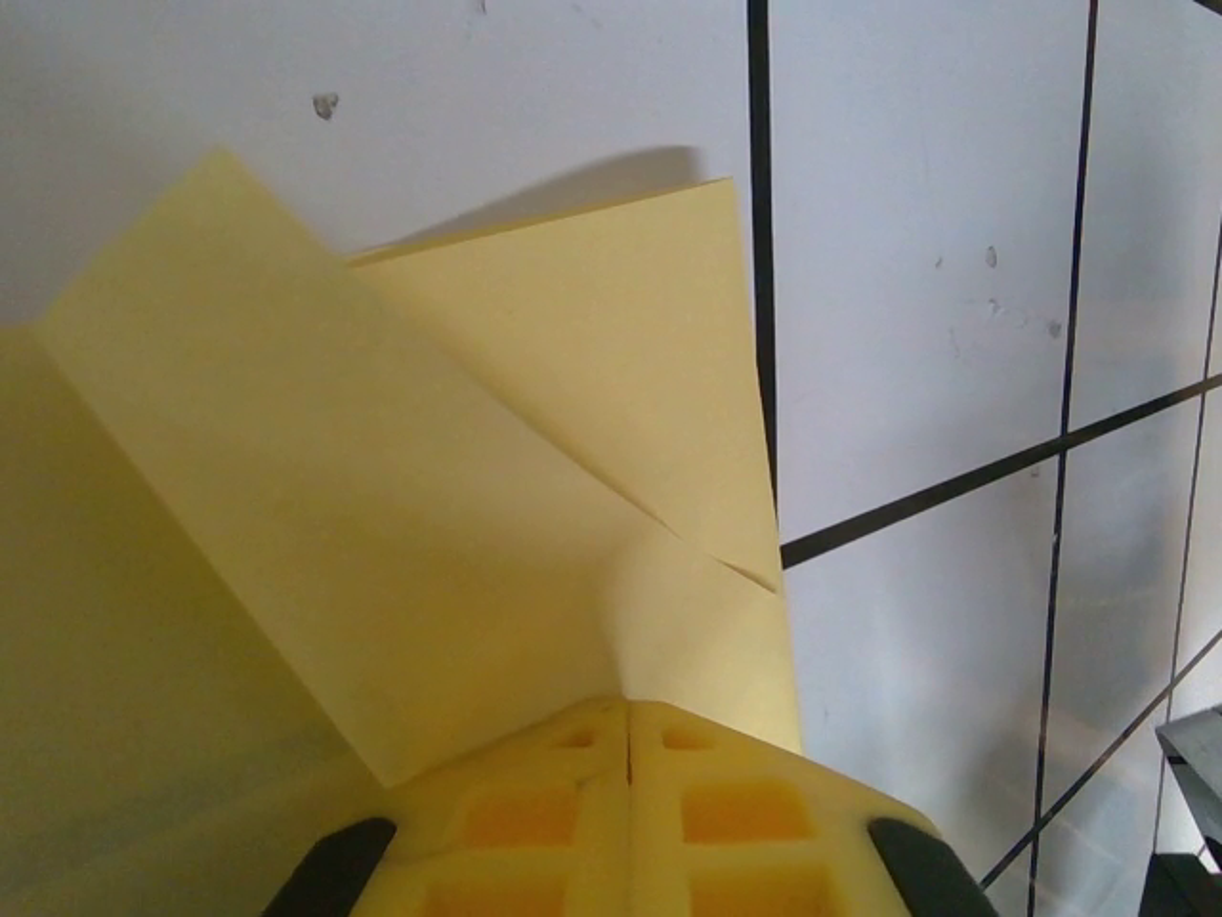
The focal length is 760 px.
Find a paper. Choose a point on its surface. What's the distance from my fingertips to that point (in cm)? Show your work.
Where the fingertips would meet: at (618, 738), depth ~ 9.4 cm
Paper: at (455, 583), depth ~ 7.8 cm
Forward = object depth - fingertip depth = 7.8 - 9.4 = -1.6 cm
Right of the fingertips ~ -1.7 cm
Down from the fingertips ~ -2.2 cm
Straight-line distance = sqrt(forward**2 + right**2 + down**2) = sqrt((-1.6)**2 + (-1.7)**2 + (-2.2)**2) = 3.2 cm
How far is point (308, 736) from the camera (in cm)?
7.1
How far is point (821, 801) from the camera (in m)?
0.067
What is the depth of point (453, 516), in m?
0.077
